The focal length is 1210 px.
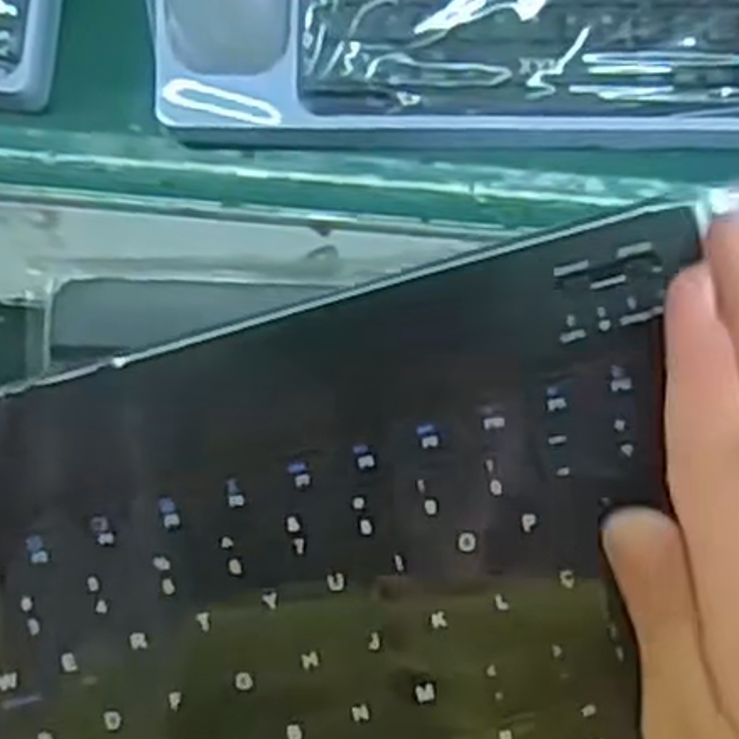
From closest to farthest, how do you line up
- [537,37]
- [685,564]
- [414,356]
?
1. [685,564]
2. [414,356]
3. [537,37]

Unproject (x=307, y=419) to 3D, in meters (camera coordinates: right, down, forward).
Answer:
(-0.015, 0.012, 0.299)

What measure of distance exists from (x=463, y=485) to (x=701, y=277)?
0.08 m

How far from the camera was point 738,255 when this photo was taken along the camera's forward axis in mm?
276

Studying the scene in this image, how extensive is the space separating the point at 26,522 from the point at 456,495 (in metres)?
0.11

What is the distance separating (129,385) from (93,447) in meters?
0.02

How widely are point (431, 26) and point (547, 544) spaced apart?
0.34 m

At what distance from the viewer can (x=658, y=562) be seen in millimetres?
270

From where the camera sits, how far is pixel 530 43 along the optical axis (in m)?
0.57

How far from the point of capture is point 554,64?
57.1 cm

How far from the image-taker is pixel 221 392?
0.978ft

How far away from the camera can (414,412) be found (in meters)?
0.30

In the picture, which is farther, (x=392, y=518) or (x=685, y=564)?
(x=392, y=518)

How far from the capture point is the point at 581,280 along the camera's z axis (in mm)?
297

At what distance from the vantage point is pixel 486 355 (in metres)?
0.30

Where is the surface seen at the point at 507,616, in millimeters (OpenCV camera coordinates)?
(35, 62, 304)

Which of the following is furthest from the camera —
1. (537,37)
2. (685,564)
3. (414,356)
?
(537,37)

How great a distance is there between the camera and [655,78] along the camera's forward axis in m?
0.57

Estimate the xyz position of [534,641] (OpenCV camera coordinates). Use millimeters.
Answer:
(42, 69, 305)

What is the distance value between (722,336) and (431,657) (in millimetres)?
108

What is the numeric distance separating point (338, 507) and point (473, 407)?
42 mm

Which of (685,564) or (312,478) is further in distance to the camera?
(312,478)

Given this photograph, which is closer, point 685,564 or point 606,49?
point 685,564
